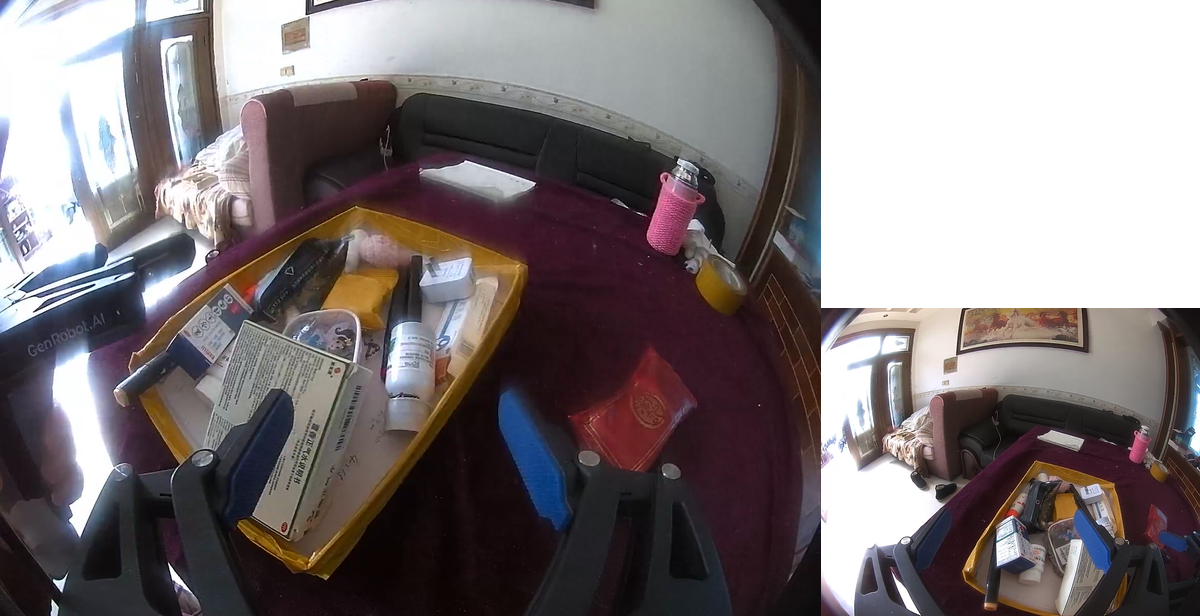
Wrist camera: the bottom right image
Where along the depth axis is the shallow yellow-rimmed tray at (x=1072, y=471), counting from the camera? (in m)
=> 0.334 m
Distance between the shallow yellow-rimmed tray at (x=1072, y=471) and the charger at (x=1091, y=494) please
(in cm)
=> 7.8 cm
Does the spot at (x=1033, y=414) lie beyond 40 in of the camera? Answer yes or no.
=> Yes
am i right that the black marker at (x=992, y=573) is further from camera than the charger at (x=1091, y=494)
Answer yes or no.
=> No
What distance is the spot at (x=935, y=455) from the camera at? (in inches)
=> 51.9 in
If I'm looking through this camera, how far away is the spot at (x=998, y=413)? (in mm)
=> 1594 mm
